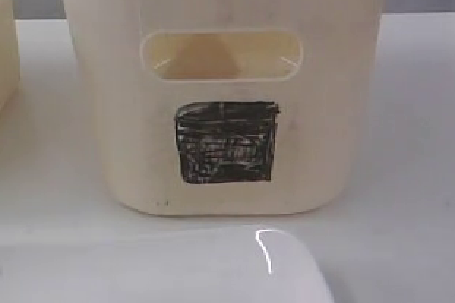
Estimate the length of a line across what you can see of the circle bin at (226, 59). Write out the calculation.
Physical size ≈ 15.2 cm
Edges: (79, 60), (372, 60)
Size in pixels = 372 - 79 = 293 px
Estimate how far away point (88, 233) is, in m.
0.442
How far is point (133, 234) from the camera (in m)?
0.440
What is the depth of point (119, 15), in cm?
34.3
